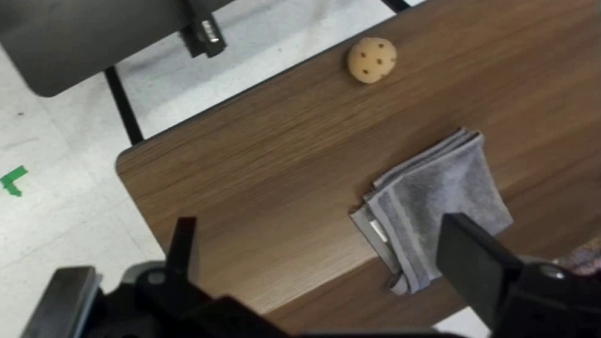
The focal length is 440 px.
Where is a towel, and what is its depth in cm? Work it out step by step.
Position in the image: (437, 184)
Edge pixels: (374, 248), (492, 178)
Size in pixels = √((492 − 374)² + (248 − 178)²) = 137 px
Actual size ≈ 18.6 cm
Distance from the camera = focal length × actual size / size in pixels = 440 × 18.6 / 137 = 59.7 cm
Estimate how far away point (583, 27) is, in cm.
56.4
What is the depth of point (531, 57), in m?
0.564
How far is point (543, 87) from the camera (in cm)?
58.2
